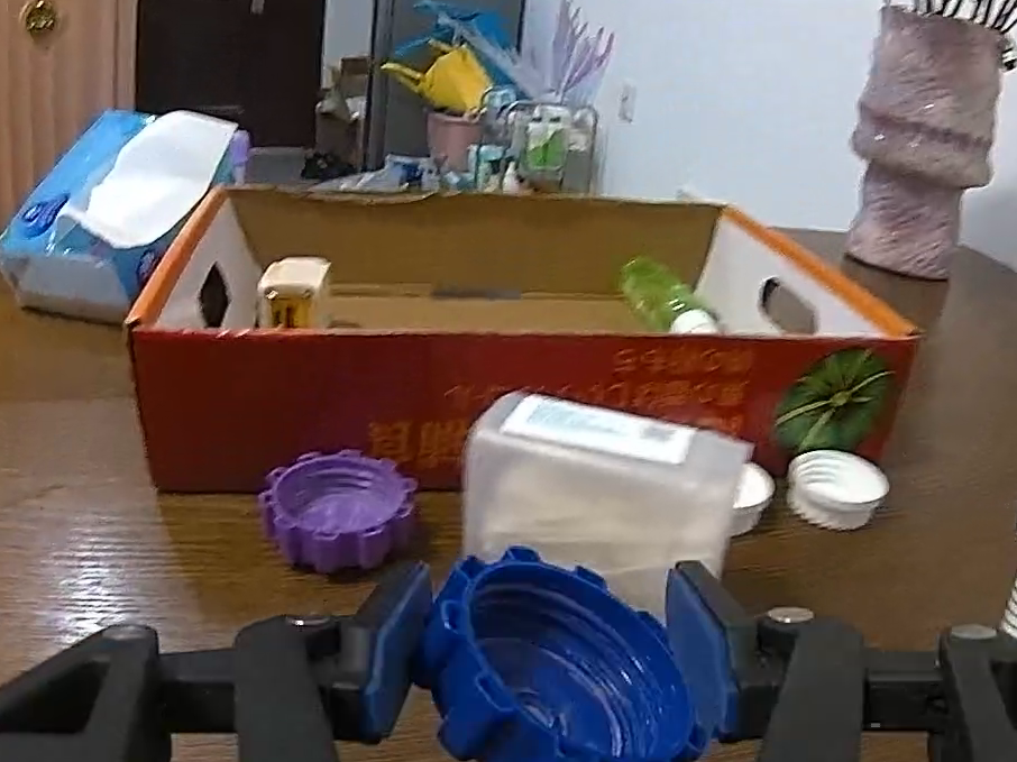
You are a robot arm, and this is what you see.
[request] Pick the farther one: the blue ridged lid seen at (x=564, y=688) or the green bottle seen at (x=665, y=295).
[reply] green bottle
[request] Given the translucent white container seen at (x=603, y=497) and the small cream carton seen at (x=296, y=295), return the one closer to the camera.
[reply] translucent white container
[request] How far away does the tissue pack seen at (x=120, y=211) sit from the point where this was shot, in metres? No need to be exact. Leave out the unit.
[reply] 0.43
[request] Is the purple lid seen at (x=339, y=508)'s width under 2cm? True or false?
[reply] false
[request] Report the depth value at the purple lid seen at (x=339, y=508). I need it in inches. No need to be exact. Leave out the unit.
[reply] 11
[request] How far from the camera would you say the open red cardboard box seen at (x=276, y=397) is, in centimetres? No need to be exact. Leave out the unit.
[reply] 29
